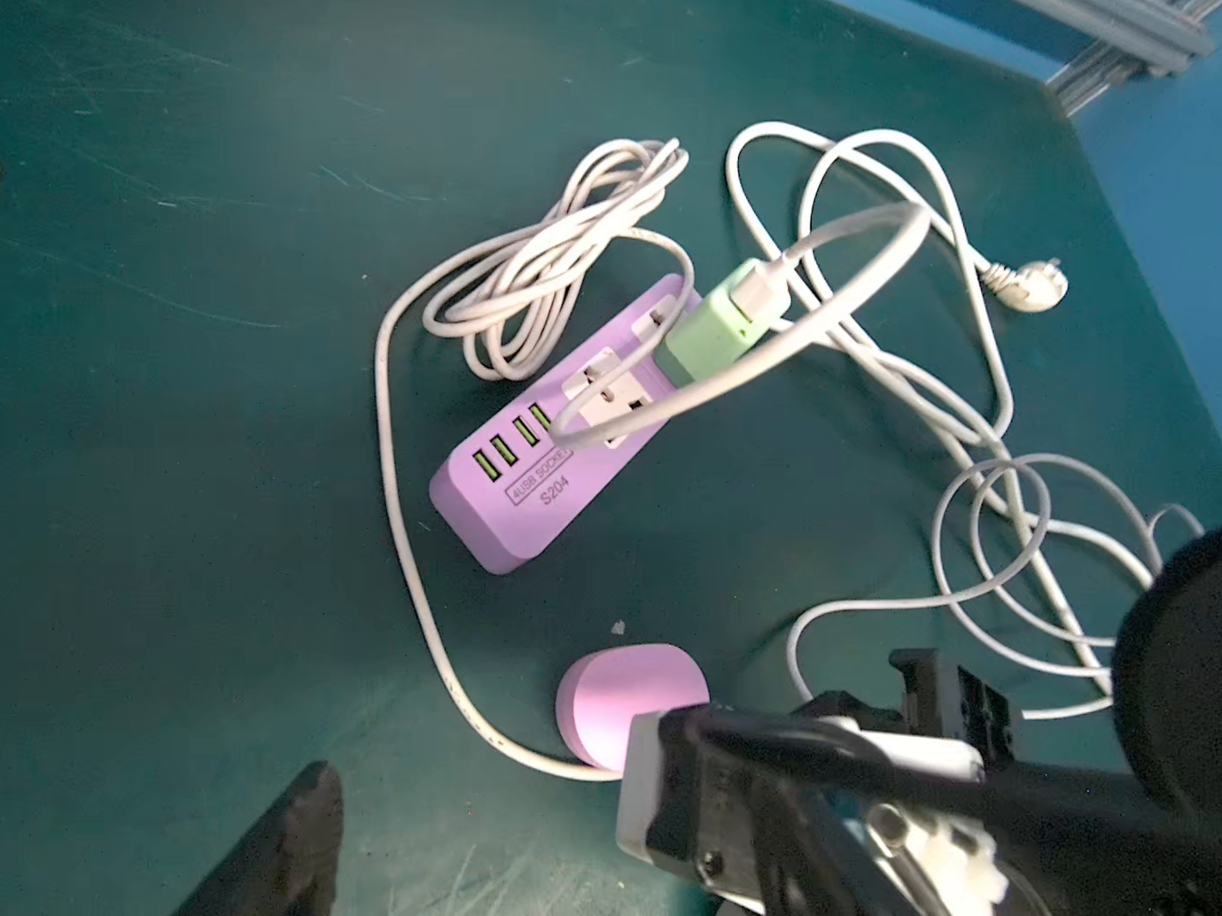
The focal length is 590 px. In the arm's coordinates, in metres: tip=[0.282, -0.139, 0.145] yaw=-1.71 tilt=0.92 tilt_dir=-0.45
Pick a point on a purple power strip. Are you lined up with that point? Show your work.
Purple power strip: at (513, 485)
Where the gripper would land if lowered vertically: (405, 729)
Error right in the picture ≈ 0.028 m
Error up in the picture ≈ 0.077 m
Picture right, in the arm's axes = (cos(yaw), sin(yaw)) = (cos(-1.71), sin(-1.71)) = (-0.139, -0.990)
Picture up, in the arm's axes = (-sin(yaw), cos(yaw)) = (0.990, -0.139)
Move = error right × picture right + error up × picture up = 0.028 × (-0.139, -0.990) + 0.077 × (0.990, -0.139) = (0.072, -0.038) m
New position = tip + move = (0.282, -0.139) + (0.072, -0.038) = (0.354, -0.177) m
Length of the move = √(0.072² + (-0.038)²) = 0.081 m
Lined up (within 0.02 m)? 0.081 ≥ 0.02, so no
